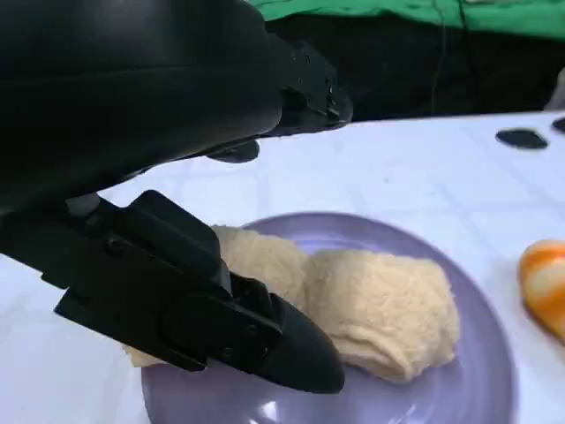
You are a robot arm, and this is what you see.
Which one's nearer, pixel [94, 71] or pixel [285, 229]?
It's pixel [94, 71].

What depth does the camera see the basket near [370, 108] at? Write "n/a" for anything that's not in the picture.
n/a

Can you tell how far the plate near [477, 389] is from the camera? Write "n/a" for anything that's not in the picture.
It's roughly 17.3 centimetres from the lens.

